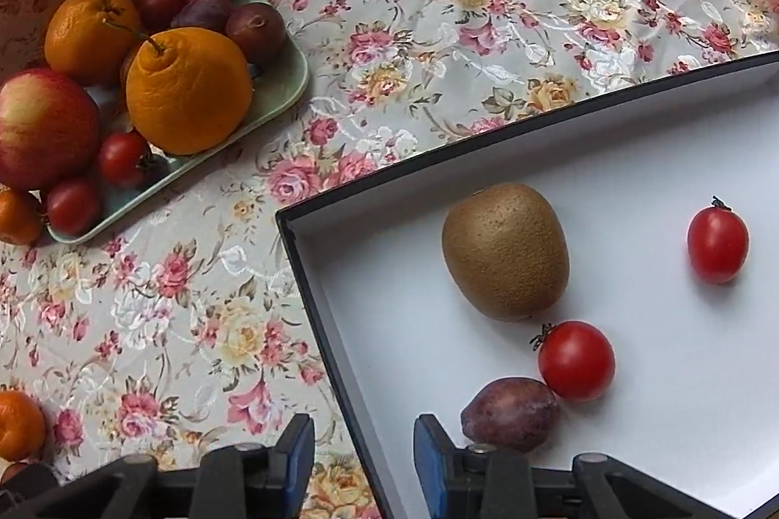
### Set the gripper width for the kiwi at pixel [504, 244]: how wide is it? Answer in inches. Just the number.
2.0

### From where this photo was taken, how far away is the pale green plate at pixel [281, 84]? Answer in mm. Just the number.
273

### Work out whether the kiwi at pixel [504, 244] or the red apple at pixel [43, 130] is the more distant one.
red apple

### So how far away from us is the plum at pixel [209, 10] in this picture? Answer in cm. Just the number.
25.6

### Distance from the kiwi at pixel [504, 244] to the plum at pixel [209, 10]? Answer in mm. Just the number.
220

